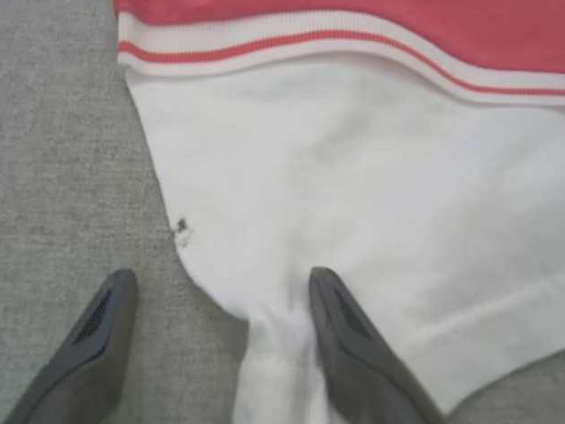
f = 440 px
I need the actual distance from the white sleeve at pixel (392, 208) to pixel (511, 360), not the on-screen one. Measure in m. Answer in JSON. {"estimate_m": 0.044}
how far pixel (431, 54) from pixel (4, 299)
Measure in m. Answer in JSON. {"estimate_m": 0.137}
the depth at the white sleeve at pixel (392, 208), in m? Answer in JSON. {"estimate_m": 0.118}
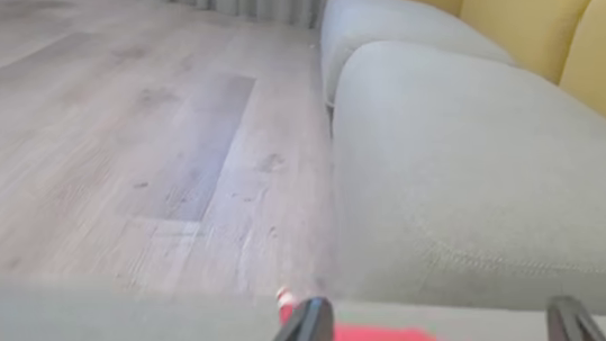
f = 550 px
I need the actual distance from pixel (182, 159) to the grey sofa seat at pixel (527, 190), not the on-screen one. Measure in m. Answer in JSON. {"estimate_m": 1.017}
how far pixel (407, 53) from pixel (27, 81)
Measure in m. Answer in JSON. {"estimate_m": 1.143}
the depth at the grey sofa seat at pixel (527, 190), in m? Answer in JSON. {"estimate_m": 0.606}
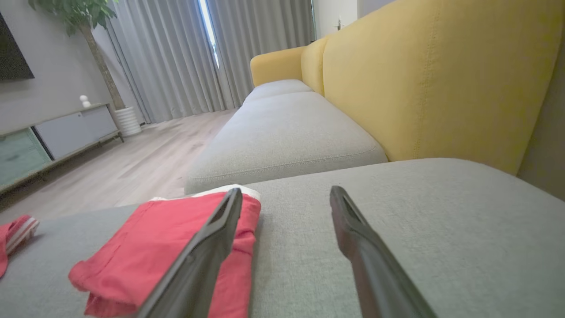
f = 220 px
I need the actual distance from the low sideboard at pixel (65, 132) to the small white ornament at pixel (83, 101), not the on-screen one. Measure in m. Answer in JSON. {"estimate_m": 0.654}
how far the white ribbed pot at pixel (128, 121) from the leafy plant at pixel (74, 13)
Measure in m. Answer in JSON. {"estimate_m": 1.268}
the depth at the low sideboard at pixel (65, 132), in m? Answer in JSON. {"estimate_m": 1.906}
